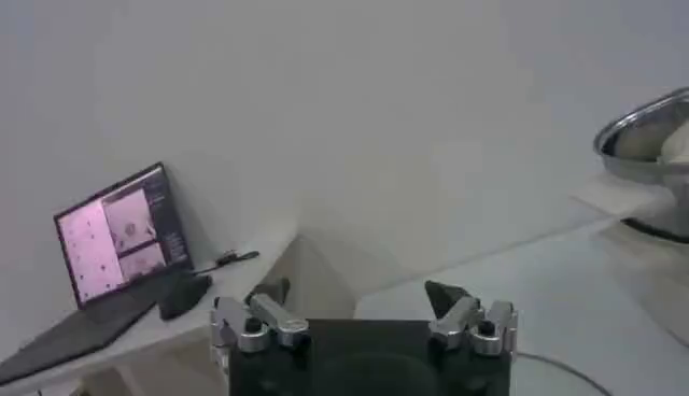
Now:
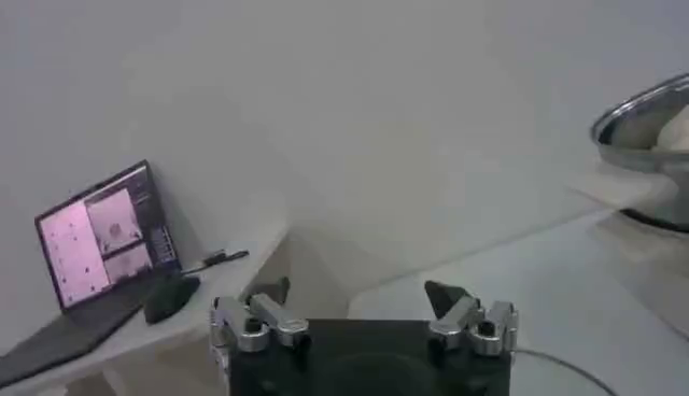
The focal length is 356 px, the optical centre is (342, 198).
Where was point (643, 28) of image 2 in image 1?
[651, 39]
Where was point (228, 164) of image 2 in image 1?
[240, 166]
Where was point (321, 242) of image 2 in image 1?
[329, 245]
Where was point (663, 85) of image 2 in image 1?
[668, 97]
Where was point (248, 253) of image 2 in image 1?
[258, 254]
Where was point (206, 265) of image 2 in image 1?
[217, 265]
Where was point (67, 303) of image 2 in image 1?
[83, 299]
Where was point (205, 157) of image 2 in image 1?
[218, 160]
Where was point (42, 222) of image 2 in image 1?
[61, 220]
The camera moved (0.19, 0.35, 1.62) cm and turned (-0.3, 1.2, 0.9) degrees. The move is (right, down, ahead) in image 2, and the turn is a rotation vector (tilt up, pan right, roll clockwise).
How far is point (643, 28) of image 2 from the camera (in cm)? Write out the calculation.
Same point in image 1: (651, 39)
Lens distortion: small
Without the rotation = (651, 39) rotated by (0.3, -1.2, -0.9) degrees = (636, 35)
Disparity in x = 636 - 643 = -7 px, too small to triangulate
Depth by eye ~ 56.2 cm
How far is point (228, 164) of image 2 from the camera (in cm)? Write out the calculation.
Same point in image 1: (240, 166)
Lens distortion: small
Without the rotation = (240, 166) rotated by (0.3, -1.2, -0.9) degrees = (231, 166)
Disparity in x = 231 - 228 = 3 px, too small to triangulate
Depth by eye ~ 75.9 cm
